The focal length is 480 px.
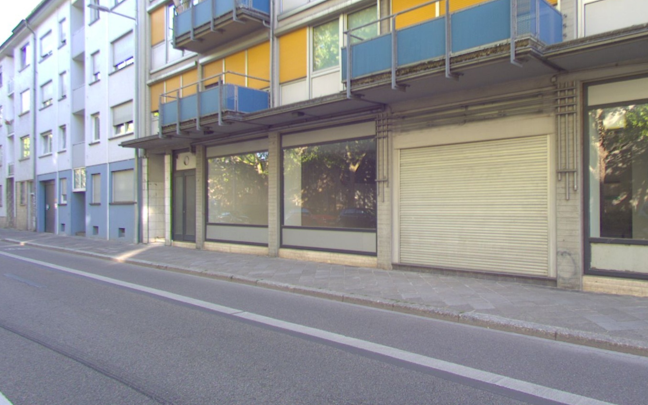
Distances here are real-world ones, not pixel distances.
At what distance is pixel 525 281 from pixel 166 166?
44.8 ft

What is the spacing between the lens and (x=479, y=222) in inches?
349

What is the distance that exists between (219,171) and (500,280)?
10.8 m

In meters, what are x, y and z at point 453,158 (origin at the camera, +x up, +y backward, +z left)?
(0.84, -9.30, -2.58)

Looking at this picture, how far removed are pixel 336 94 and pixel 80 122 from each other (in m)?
20.7

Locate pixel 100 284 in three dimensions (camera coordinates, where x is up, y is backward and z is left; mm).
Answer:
(-1662, -10457, 4621)

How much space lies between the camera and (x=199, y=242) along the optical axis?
1622cm

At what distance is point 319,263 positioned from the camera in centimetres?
1204

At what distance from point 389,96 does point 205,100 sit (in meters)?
5.87

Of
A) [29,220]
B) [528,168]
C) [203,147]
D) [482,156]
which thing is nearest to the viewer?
[528,168]

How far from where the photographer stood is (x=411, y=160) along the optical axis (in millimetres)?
10019

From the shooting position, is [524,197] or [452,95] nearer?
[524,197]

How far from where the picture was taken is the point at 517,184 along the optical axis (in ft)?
27.3

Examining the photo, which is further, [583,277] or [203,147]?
[203,147]

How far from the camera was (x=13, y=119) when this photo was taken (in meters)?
36.6

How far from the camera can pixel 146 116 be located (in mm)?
19285

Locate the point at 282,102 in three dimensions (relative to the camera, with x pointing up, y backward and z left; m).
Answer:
(2.68, -13.24, 1.10)

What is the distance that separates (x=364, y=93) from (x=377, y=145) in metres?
3.13

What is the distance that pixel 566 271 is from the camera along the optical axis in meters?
7.57

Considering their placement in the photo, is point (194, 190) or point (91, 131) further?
point (91, 131)

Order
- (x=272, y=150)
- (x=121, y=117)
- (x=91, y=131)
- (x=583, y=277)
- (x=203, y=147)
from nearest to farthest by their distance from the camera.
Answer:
(x=583, y=277) → (x=272, y=150) → (x=203, y=147) → (x=121, y=117) → (x=91, y=131)

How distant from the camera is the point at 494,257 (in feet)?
28.5

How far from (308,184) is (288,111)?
8.18m
